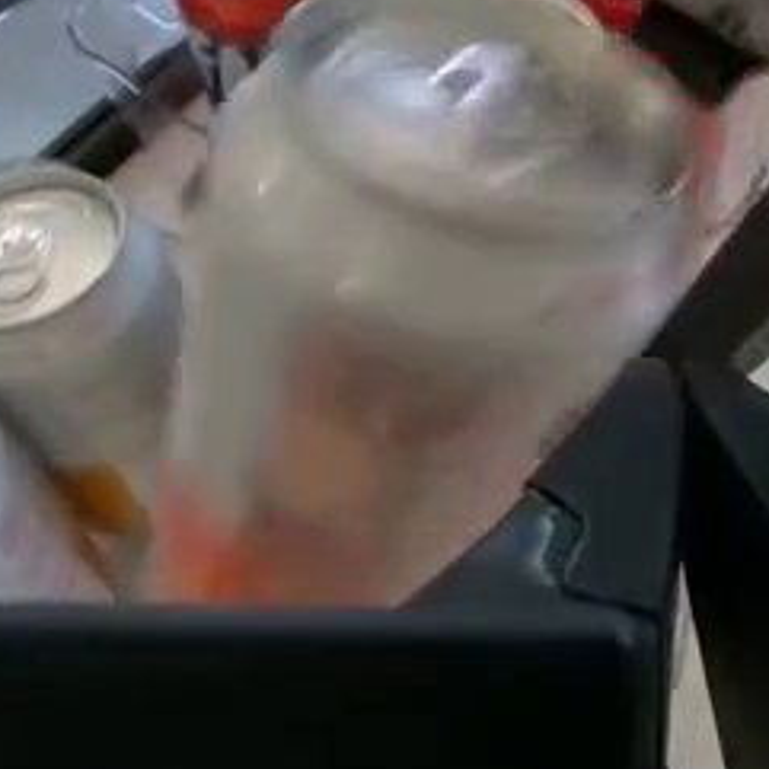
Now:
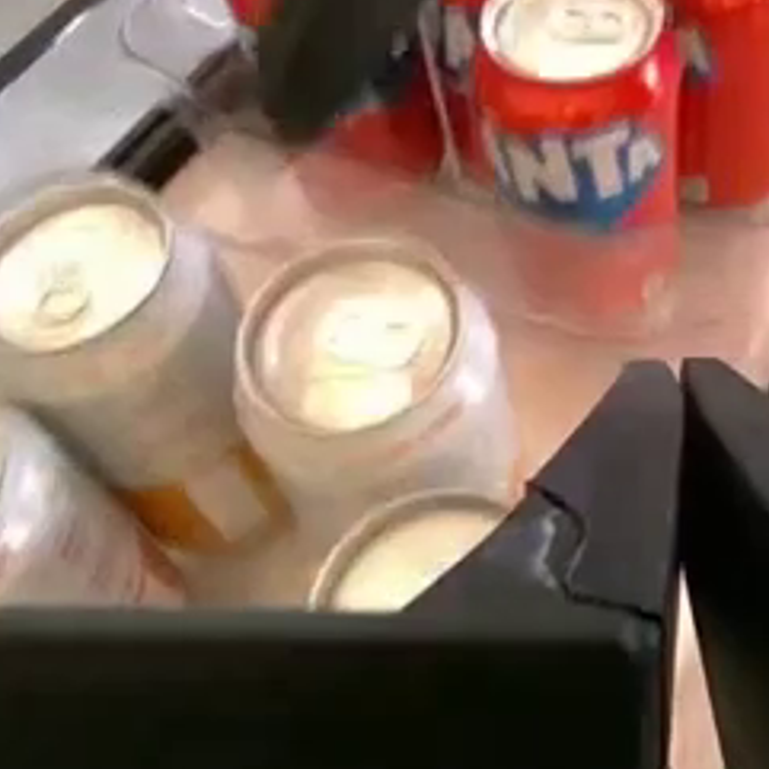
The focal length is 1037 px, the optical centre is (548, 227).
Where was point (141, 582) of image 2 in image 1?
[69, 558]
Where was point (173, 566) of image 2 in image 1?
[96, 543]
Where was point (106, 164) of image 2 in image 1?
[48, 153]
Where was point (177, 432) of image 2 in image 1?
[117, 416]
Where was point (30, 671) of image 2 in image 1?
on the gripper
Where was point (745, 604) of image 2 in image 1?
on the gripper
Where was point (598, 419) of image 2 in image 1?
on the gripper
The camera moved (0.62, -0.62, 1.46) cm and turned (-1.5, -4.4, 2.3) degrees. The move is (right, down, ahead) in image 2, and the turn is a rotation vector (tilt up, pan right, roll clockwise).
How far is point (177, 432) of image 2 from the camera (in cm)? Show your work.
Match in image 1: (117, 416)
Lens distortion: small
Corrected for the turn = (117, 416) rotated by (1.5, 4.4, -2.3) degrees = (216, 398)
Disparity in x = 216 - 177 = 39 px
Pixels from centre = 216 - 548 = -332 px
Depth = (focal length * move right - pixels from centre * move ahead) / disparity = (1037 * 0.62 - (-332) * 1.46) / 39 = (642.94 - (-484.72)) / 39 = 1127.66 / 39 = 28.9 cm
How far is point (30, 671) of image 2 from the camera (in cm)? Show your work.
Match in image 1: it moves with the camera, so can't triangulate
Estimated depth ~ 3.5 cm
